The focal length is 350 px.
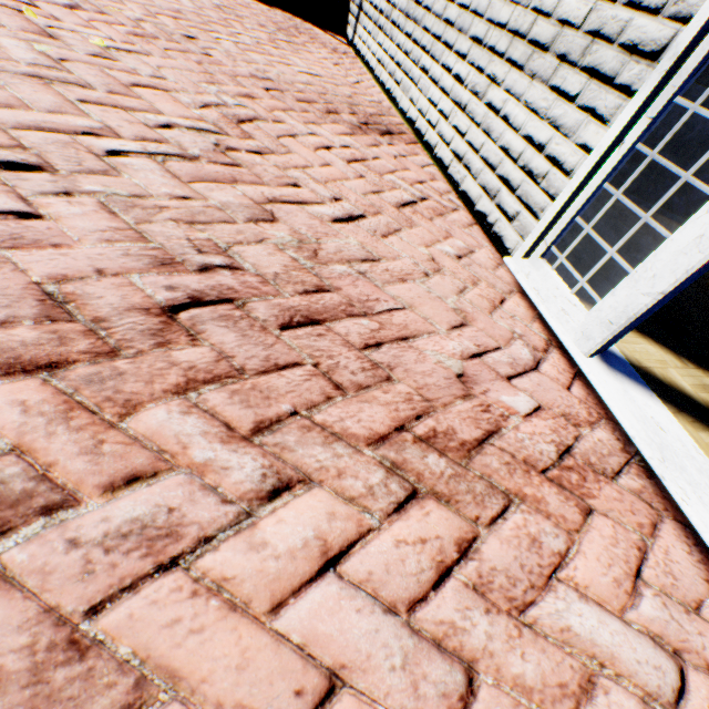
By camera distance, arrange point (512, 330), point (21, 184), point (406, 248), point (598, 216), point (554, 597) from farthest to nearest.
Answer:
1. point (598, 216)
2. point (406, 248)
3. point (512, 330)
4. point (21, 184)
5. point (554, 597)

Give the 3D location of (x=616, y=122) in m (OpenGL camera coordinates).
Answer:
(1.12, 0.99, -1.51)

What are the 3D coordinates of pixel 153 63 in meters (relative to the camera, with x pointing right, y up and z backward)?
(-1.32, 1.91, -2.32)

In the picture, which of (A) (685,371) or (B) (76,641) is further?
(A) (685,371)

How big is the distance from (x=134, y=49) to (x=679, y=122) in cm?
465

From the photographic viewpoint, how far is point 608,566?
1.10 metres

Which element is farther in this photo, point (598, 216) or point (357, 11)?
point (357, 11)

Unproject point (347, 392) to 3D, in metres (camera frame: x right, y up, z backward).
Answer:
(-0.02, -0.13, -1.19)

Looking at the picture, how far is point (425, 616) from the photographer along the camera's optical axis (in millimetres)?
850

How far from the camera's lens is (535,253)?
195 centimetres

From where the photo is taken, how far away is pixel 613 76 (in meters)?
1.55

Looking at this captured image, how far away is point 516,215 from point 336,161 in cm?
119

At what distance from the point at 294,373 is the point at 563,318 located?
135 cm

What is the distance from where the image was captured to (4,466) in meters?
0.76

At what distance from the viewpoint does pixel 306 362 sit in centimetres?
121

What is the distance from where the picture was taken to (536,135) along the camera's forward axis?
6.32 ft

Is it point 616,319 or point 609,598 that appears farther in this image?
point 616,319

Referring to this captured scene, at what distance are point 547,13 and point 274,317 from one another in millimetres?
2221

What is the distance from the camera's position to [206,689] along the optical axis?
66 centimetres

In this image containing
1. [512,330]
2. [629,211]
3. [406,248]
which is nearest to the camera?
[512,330]

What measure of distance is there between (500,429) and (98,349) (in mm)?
1334

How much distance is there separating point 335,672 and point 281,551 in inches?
10.1

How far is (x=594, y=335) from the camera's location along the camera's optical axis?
5.14ft
